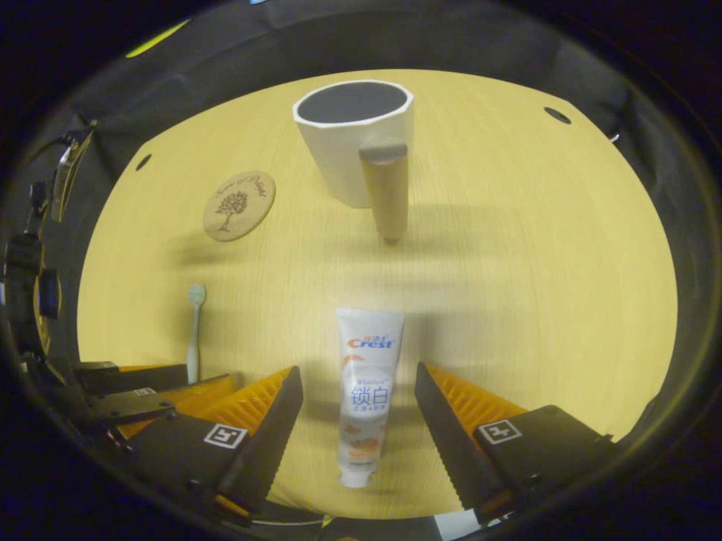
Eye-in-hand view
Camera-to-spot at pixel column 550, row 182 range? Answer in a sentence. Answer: That's 7.0 inches.
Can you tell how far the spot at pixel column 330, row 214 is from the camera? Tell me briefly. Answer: 7.9 inches from the camera.
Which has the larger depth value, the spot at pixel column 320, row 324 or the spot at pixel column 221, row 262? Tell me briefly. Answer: The spot at pixel column 221, row 262, I'd say.
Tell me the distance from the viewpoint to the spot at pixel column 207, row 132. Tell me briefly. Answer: Roughly 11.6 inches.
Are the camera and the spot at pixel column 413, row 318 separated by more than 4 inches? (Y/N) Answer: Y
